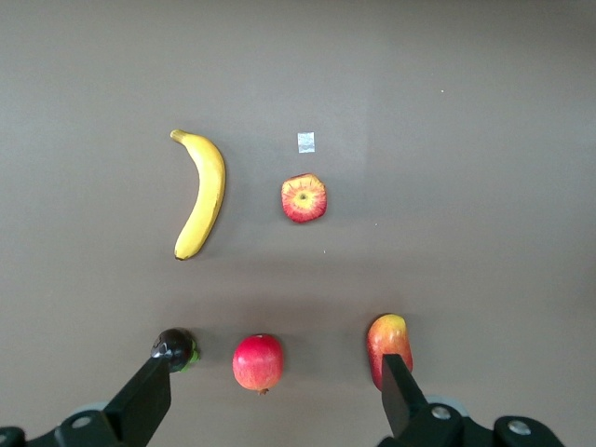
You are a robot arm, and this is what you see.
To swap the dark fruit at 175,349 and the apple, which way should someone at the camera slide the apple, left or right?
left

In the image, which direction should the apple be nudged to increase its distance from the dark fruit at 175,349, left or right?
right

If the image is covered over from the top downward, is the apple hidden before the round red fruit at 258,361?
yes

To increase the gap between the round red fruit at 258,361 and the elongated fruit at 390,345 by moving only the round red fruit at 258,361, do I sweep it right or left in the image?
left

In a frame centered on the elongated fruit at 390,345 with image x pointing right, is the x coordinate of the round red fruit at 258,361 positive or negative?
negative

